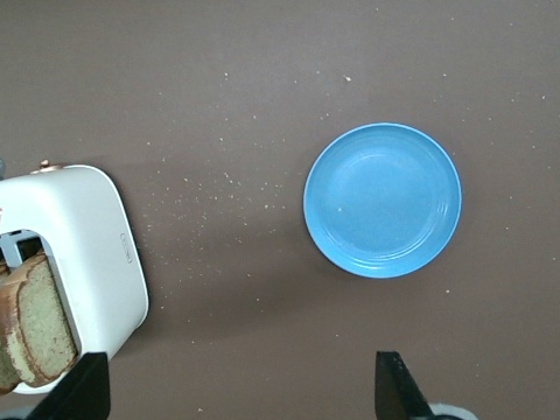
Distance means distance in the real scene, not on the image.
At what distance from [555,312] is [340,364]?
0.301 metres

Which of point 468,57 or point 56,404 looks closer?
point 56,404

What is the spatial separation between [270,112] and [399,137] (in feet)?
0.546

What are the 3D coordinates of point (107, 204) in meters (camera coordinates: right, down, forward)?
(-0.207, -0.007, 0.540)

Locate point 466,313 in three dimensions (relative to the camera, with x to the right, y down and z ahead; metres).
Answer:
(0.252, 0.139, 0.620)

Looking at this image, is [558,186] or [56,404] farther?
[558,186]

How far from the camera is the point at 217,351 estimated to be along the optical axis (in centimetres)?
62.8

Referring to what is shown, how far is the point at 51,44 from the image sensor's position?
55.9 cm

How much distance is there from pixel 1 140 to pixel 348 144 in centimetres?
45.1

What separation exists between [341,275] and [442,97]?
26.6 centimetres

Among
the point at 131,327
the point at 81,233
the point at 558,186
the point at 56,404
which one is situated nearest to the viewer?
the point at 56,404

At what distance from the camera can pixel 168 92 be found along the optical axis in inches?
22.44

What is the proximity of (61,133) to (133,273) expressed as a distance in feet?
0.676

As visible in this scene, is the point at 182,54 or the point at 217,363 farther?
the point at 217,363

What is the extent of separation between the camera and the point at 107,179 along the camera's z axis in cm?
56.9

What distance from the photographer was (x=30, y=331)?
39.0 centimetres

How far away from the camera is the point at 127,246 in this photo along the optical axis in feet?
1.861

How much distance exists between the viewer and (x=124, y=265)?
0.544m

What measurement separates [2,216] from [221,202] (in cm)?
25.1

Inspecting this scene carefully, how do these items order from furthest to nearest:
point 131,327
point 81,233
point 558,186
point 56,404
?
point 558,186
point 131,327
point 81,233
point 56,404

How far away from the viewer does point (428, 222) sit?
1.937 feet

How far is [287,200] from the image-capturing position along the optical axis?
1.950 feet

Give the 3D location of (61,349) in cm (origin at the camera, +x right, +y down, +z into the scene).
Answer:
(-21.0, 13.3, 43.3)
